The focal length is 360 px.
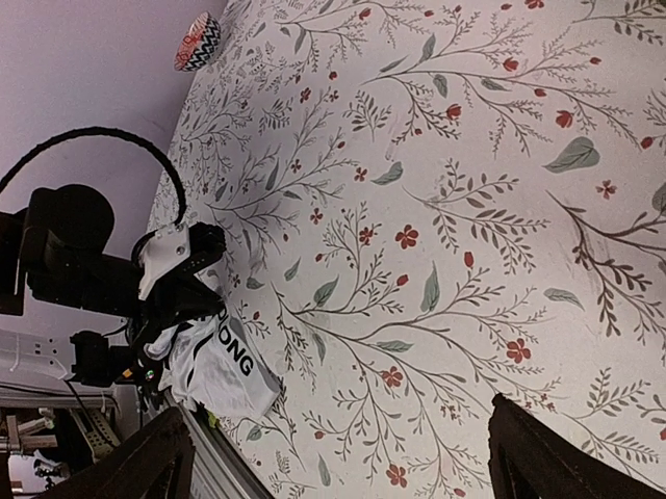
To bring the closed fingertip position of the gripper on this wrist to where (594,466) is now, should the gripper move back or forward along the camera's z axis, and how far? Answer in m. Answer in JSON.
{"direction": "back", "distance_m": 0.042}

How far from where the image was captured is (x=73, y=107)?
51.4cm

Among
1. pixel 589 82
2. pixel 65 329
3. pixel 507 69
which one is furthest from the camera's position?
pixel 65 329

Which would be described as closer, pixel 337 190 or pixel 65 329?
pixel 337 190

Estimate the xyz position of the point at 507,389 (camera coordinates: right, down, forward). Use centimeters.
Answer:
(9.8, 8.1, 17.5)

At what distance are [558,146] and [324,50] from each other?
25.8 cm

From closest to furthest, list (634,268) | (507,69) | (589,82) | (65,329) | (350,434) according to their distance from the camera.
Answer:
1. (634,268)
2. (589,82)
3. (507,69)
4. (350,434)
5. (65,329)

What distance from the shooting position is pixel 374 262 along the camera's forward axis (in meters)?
0.254

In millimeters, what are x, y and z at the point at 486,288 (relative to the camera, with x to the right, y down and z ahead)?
(89, 24, 194)

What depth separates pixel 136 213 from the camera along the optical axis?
665 millimetres

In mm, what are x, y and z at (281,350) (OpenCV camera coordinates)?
(-48, 93, 309)

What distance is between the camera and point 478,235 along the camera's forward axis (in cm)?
20.2

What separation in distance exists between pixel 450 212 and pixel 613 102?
0.415 ft

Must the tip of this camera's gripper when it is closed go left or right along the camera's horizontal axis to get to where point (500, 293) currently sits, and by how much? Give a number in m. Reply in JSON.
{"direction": "right", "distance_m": 0.093}

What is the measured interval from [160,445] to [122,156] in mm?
701

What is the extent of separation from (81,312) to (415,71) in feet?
2.599

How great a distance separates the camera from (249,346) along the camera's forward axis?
1.130 feet

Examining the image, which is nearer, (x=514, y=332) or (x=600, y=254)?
(x=600, y=254)

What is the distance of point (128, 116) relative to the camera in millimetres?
598

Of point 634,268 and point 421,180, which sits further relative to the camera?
point 421,180

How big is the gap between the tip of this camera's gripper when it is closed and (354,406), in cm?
16.7

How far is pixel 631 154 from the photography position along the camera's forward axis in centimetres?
14.1

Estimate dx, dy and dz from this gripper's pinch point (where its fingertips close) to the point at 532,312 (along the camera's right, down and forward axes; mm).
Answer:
(107, -16, 80)

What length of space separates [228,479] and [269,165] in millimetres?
366

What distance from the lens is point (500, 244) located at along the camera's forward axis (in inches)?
7.57

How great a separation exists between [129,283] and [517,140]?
0.331 metres

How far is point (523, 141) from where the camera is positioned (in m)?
0.188
